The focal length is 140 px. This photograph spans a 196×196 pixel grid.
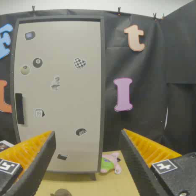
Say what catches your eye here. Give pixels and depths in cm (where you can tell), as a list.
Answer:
- dark vertical handle (19, 108): 51.9 cm
- shoe cabinet (59, 94): 54.3 cm
- tan floor (97, 191)

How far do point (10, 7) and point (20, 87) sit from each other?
1.336m

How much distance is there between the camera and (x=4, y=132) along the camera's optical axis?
91.9 cm

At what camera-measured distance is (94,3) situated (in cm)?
107.6

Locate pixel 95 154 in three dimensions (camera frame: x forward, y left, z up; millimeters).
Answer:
(611, 6, -318)

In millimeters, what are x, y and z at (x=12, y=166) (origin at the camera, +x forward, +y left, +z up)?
(68, 55, -58)

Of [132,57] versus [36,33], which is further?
[132,57]

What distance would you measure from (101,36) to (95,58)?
0.374ft

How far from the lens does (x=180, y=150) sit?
99.0cm

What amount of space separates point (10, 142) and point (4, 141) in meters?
0.126

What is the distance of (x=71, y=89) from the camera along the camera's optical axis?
0.548 metres

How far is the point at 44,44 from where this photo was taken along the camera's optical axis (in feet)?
1.643

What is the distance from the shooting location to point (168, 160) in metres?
0.082

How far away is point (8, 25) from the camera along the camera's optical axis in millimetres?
892

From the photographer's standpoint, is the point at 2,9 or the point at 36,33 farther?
the point at 2,9

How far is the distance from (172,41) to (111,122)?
103.8 centimetres

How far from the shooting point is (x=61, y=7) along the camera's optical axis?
1.037 metres

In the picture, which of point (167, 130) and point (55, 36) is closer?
point (55, 36)
